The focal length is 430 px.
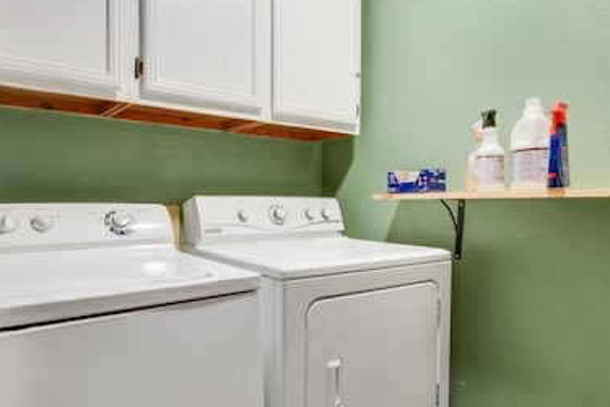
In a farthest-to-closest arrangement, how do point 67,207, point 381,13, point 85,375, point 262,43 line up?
point 381,13
point 262,43
point 67,207
point 85,375

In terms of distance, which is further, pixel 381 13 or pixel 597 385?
pixel 381 13

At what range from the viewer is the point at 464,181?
1.79m

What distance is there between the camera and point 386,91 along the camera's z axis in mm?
2093

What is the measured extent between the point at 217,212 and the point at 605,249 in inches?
51.4

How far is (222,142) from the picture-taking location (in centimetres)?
201

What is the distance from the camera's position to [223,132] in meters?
2.01

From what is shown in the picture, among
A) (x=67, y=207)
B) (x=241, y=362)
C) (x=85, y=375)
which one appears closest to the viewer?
(x=85, y=375)

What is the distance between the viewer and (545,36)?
1.58m

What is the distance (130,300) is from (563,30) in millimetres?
1577

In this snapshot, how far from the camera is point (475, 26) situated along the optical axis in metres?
1.78

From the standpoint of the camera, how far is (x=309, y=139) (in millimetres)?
2353

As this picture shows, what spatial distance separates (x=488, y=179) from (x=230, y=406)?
107cm

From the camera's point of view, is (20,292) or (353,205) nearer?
(20,292)

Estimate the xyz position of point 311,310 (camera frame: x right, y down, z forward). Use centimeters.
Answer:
(1, 30, 123)

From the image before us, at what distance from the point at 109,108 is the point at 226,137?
60cm

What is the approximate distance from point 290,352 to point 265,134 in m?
1.24

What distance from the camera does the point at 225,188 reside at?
2.02 m

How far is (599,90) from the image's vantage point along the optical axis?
4.77 ft

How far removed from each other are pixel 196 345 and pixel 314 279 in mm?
388

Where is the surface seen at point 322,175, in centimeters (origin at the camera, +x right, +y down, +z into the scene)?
(8, -16, 245)

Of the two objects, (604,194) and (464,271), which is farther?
(464,271)

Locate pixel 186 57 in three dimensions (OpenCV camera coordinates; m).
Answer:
(-0.42, -0.51, 1.49)
